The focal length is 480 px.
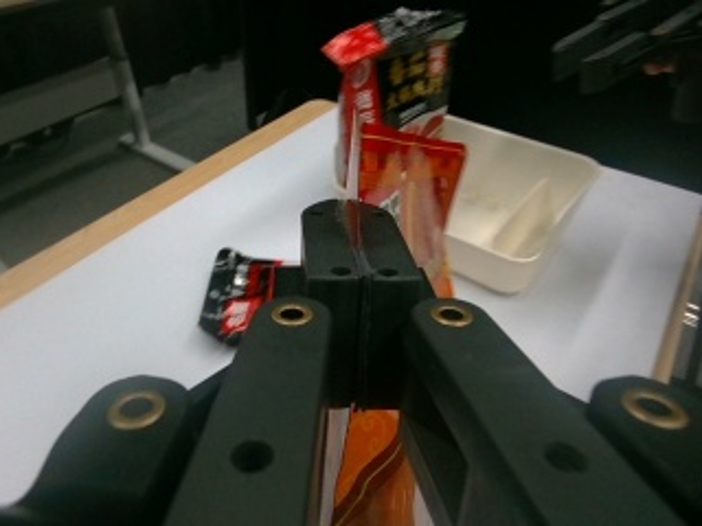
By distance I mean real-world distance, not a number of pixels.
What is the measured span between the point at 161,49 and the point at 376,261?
8.677 ft

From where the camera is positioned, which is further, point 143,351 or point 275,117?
point 275,117

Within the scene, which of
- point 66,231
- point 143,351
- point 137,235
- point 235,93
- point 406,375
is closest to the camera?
point 406,375

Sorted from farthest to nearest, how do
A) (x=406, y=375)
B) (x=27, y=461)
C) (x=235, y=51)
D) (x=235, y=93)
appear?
(x=235, y=51) → (x=235, y=93) → (x=27, y=461) → (x=406, y=375)

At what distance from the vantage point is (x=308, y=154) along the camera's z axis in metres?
0.662

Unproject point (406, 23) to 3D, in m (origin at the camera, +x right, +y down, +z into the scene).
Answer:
(0.051, -0.221, 0.441)

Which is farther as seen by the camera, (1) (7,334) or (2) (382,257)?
(1) (7,334)

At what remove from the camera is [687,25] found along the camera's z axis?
308 mm

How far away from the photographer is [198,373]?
1.254ft

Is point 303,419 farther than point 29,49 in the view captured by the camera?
No

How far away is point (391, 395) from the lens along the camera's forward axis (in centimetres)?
9.2

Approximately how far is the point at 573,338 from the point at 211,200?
1.360 ft

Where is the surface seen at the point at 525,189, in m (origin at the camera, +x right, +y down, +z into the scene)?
(0.186, -0.079, 0.527)

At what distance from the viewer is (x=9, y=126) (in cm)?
152.5

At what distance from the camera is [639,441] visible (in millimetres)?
54

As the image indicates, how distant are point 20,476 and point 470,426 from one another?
1.225 ft

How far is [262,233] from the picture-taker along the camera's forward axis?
0.525 m

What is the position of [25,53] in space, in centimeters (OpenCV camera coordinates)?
(-128.0, -82.6, 174.5)

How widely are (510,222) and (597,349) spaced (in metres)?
0.148

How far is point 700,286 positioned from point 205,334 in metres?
1.502

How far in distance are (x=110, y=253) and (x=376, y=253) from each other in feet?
1.555

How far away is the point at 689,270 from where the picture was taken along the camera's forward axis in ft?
1.659

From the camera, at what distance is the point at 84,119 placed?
220.4 centimetres
